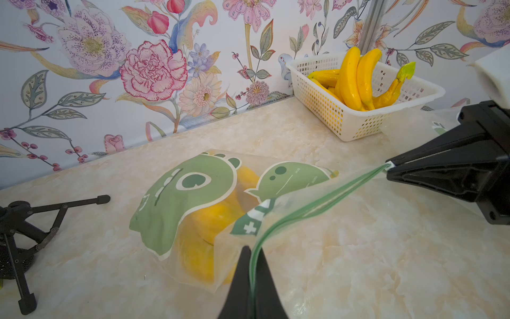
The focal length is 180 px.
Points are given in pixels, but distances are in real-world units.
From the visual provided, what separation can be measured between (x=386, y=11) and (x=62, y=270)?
3.431ft

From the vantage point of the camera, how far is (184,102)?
1.700ft

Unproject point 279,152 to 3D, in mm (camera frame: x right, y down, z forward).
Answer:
(66, -7, 447)

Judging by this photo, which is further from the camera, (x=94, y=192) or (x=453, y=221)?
(x=94, y=192)

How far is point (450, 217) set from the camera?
311 mm

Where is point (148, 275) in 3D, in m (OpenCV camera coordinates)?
(-0.157, 0.171, 0.271)

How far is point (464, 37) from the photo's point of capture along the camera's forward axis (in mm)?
481

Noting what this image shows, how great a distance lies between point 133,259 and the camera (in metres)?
0.288

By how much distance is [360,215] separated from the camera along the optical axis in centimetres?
32.1

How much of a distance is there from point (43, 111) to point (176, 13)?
356mm

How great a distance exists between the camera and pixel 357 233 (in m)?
0.301

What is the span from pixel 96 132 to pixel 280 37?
562 millimetres

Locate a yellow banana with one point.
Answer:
(215,218)

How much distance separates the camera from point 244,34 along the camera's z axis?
488 millimetres

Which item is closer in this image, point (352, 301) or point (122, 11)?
point (352, 301)

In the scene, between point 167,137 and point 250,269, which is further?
point 167,137

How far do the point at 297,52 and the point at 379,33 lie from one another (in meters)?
0.332

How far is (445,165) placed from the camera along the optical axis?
166 millimetres
